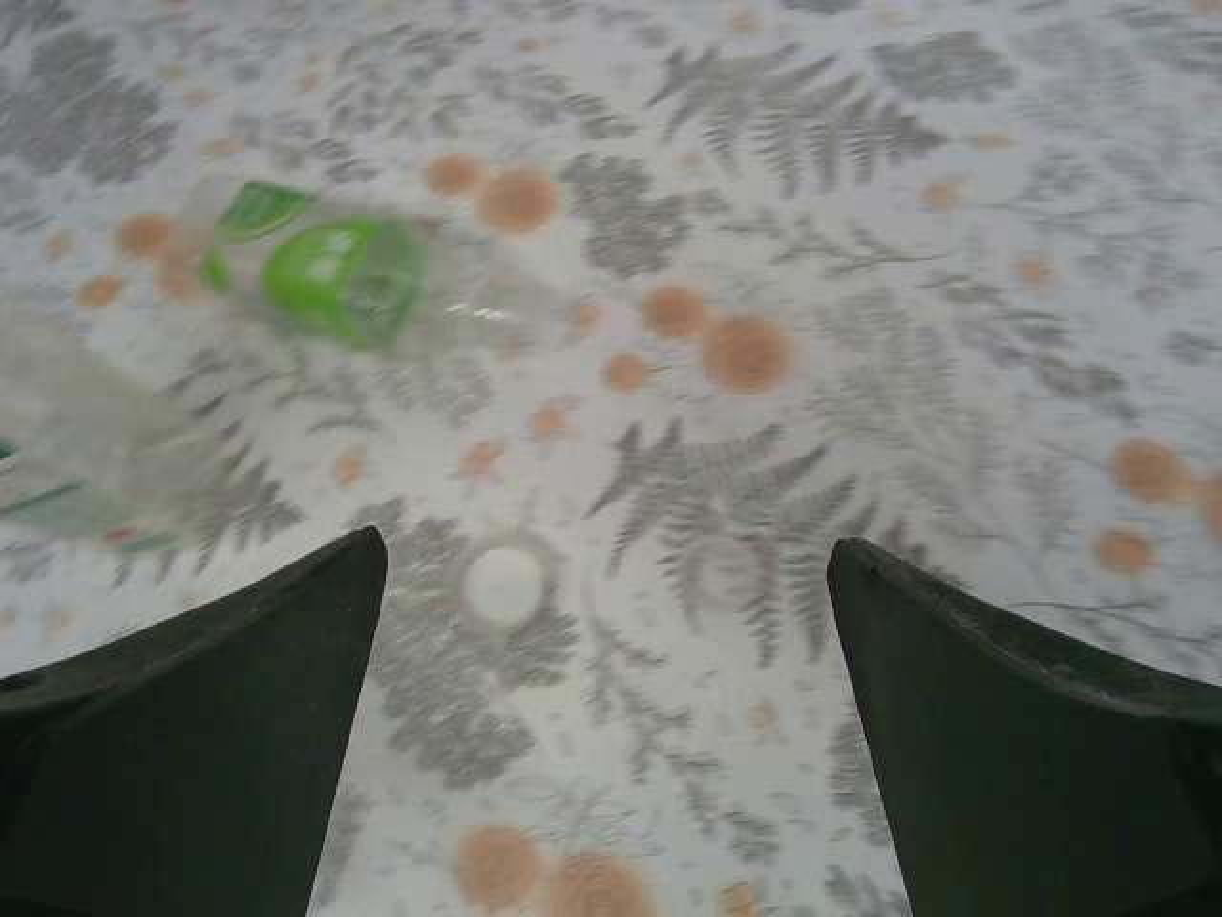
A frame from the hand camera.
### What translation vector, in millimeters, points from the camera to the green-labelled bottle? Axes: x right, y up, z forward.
-109, 75, 324

